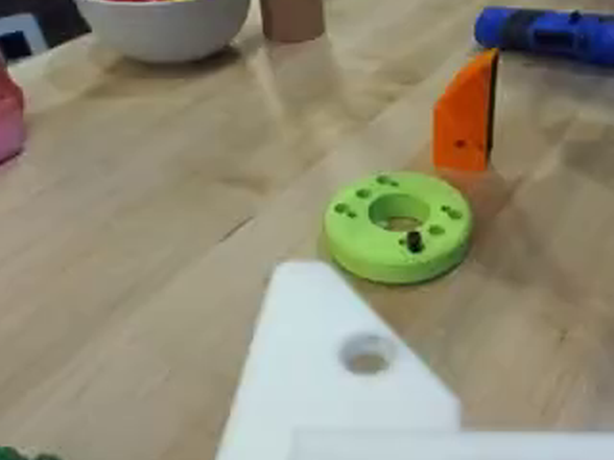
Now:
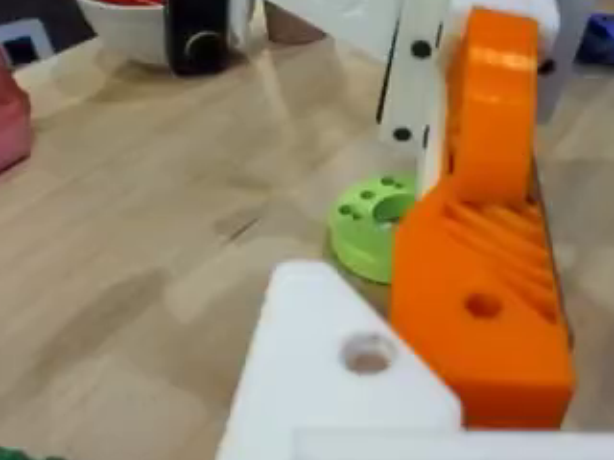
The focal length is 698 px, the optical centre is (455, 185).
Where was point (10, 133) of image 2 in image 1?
[3, 128]
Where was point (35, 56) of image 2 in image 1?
[29, 51]
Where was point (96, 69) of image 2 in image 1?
[91, 65]
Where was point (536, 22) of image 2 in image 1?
moved
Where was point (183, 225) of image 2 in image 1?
[177, 222]
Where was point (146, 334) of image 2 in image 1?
[140, 331]
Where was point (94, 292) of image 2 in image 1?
[88, 289]
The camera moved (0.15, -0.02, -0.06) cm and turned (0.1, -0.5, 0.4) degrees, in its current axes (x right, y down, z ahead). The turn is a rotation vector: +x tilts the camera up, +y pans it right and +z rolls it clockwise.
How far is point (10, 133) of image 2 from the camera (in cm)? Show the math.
Same point in image 1: (3, 128)
Lens distortion: small
With the camera's turn undone = (3, 128) rotated by (-0.1, 0.5, -0.4) degrees = (11, 133)
Shift in x = 11 - 10 = 1 px, too small to triangulate
Depth ≈ 48.6 cm
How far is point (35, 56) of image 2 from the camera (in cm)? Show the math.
Same point in image 1: (29, 51)
Lens distortion: small
With the camera's turn undone = (29, 51) rotated by (-0.1, 0.5, -0.4) degrees = (37, 56)
Shift in x = 37 - 35 = 2 px, too small to triangulate
Depth ≈ 143.6 cm
